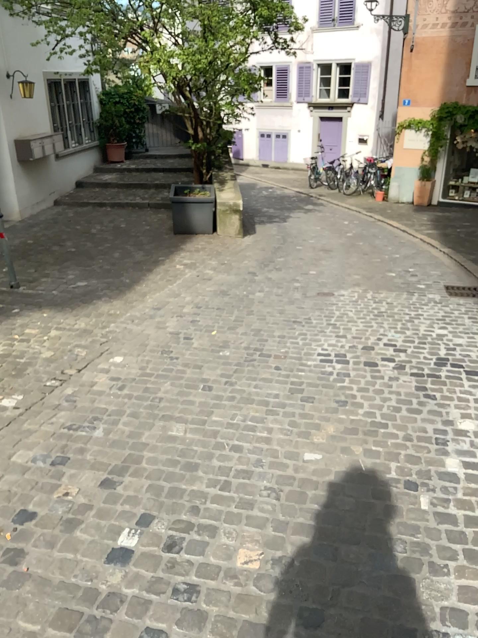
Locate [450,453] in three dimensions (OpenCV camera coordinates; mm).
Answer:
(1056, 703, 2645)

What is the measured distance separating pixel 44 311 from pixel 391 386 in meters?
2.99

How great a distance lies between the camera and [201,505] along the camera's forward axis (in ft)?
7.49

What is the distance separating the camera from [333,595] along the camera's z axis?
1830 mm

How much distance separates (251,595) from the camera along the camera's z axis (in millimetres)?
1830

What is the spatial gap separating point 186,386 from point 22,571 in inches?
62.2

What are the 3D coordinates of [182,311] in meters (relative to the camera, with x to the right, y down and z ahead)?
(-0.50, 0.00, 4.77)

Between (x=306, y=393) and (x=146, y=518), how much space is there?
1.38 m

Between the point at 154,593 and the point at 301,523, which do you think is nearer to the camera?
the point at 154,593

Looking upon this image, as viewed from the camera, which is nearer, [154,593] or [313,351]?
[154,593]

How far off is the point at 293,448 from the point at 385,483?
19.2 inches

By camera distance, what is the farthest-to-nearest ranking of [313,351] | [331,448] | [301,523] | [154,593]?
1. [313,351]
2. [331,448]
3. [301,523]
4. [154,593]

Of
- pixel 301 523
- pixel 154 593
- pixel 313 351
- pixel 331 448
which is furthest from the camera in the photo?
pixel 313 351

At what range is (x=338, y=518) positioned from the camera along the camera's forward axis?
2.19m

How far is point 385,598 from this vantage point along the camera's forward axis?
1820mm

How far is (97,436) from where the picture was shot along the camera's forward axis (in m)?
2.83

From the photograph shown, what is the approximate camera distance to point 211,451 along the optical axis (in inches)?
106

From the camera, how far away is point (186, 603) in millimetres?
1801

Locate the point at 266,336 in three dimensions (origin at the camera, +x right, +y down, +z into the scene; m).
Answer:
(0.22, 0.19, 4.21)

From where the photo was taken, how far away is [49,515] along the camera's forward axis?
2230 millimetres

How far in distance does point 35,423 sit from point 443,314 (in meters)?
3.52

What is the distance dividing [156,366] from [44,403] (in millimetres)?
790
